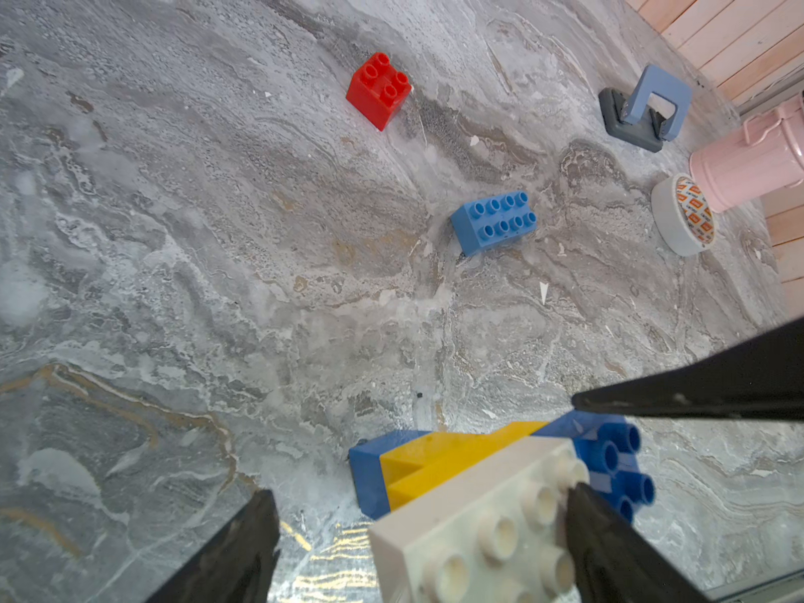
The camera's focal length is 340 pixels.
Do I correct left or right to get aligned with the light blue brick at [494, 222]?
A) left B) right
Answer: B) right
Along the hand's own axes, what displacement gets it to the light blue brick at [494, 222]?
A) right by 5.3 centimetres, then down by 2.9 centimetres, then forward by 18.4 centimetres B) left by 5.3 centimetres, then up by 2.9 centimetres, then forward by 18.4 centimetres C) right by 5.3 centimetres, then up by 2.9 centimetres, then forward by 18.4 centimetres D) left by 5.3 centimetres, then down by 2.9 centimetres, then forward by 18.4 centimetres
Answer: C) right by 5.3 centimetres, then up by 2.9 centimetres, then forward by 18.4 centimetres
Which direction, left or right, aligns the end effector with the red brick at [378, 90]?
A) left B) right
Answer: A) left
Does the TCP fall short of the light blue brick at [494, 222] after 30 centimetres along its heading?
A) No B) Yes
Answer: A) No
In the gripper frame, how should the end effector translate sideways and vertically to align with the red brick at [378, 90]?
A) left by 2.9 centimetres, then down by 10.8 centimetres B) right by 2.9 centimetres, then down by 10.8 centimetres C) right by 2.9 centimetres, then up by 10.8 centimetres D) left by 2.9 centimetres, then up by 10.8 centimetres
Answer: D) left by 2.9 centimetres, then up by 10.8 centimetres
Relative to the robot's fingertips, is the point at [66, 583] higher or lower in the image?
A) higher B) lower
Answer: B) lower
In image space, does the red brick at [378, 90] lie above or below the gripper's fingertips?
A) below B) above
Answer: B) above
